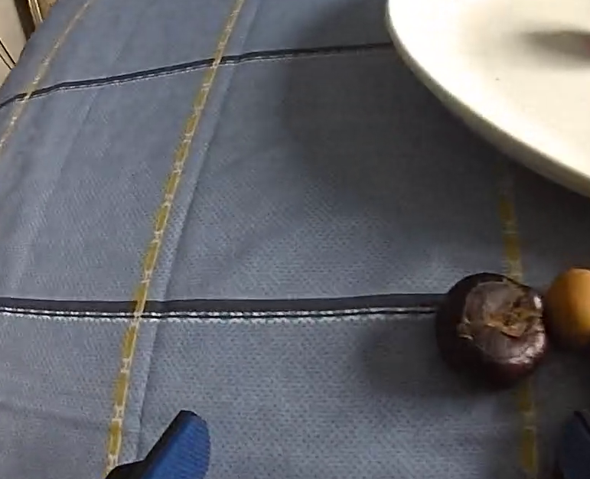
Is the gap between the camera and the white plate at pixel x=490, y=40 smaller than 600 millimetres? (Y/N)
Y
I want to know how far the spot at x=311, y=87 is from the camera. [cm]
25
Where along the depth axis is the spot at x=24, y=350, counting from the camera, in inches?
8
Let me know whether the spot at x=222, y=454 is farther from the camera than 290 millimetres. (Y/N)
N
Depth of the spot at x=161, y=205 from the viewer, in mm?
225
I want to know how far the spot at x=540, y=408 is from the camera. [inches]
6
